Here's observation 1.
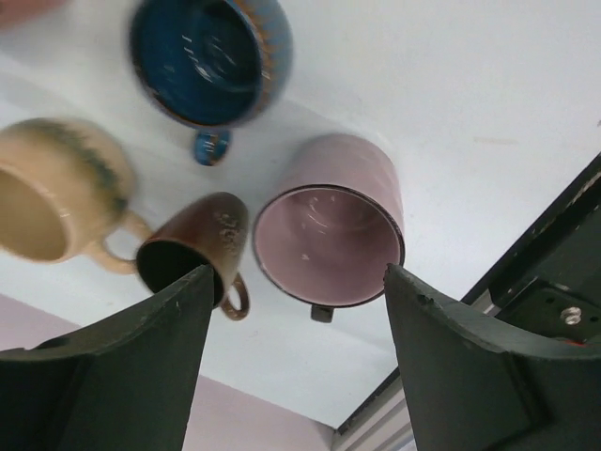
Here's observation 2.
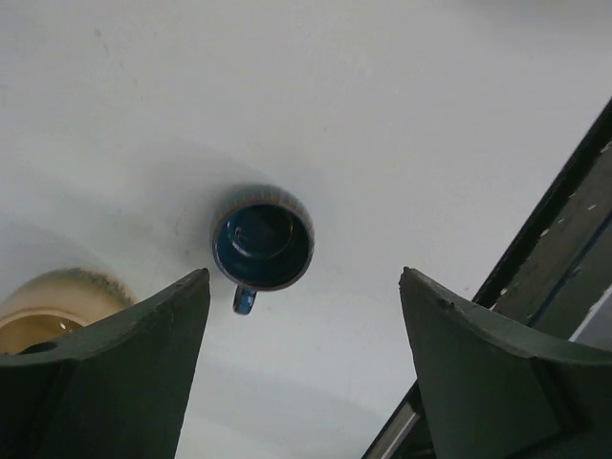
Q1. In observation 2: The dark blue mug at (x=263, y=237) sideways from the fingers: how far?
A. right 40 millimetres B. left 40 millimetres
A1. B

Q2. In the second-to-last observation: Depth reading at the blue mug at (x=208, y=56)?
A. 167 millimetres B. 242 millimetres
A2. B

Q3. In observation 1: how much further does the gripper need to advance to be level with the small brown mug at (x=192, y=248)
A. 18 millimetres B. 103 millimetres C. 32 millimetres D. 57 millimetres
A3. D

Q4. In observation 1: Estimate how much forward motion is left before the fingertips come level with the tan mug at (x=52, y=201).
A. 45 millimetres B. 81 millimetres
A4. B

